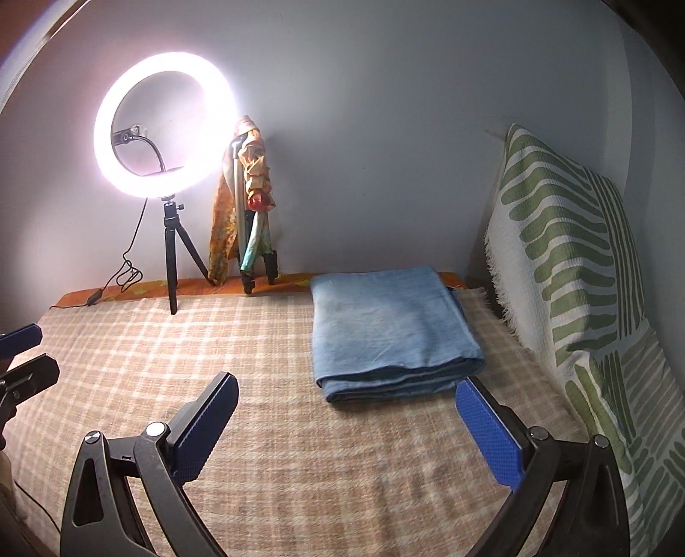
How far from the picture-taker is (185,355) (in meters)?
0.353

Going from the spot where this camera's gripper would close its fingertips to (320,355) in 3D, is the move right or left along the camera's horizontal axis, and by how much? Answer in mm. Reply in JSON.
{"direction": "left", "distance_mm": 31}

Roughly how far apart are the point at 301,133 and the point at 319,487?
526 mm

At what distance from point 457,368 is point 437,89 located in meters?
0.508

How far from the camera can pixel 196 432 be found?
0.067 metres

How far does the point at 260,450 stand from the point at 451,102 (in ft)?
2.167

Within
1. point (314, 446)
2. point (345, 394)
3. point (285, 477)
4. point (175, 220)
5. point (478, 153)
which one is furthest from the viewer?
point (478, 153)

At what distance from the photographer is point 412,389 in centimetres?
32.0

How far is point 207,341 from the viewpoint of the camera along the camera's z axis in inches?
15.12

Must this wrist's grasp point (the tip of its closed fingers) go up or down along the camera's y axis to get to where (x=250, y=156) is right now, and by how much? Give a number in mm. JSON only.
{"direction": "up", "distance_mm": 249}

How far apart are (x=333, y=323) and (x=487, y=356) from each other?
0.261 metres

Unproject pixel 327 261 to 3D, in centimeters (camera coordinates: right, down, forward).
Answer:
(-3.6, -7.4, 57.4)

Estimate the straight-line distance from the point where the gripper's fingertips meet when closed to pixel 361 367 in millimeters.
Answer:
195

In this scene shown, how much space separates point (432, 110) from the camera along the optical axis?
0.411 m

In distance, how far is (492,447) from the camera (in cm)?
6.9

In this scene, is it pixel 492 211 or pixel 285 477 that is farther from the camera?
pixel 492 211

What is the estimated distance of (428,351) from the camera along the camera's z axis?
1.119 feet

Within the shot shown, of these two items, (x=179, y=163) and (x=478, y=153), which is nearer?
(x=179, y=163)

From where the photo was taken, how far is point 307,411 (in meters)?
0.302

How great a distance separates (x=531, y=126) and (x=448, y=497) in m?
0.755

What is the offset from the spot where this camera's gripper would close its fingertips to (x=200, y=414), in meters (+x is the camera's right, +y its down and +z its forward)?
(-0.049, 0.003, -0.057)

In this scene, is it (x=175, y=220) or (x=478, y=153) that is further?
(x=478, y=153)

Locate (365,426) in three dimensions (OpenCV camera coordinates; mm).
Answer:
(26, 155, 289)

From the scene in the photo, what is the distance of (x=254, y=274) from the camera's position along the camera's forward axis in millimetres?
538

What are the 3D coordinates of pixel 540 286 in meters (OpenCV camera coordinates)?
(0.380, -0.017, 0.412)

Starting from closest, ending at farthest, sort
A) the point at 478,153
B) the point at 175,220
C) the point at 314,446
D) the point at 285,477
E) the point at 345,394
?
the point at 285,477
the point at 314,446
the point at 345,394
the point at 175,220
the point at 478,153

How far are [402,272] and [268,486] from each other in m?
0.425
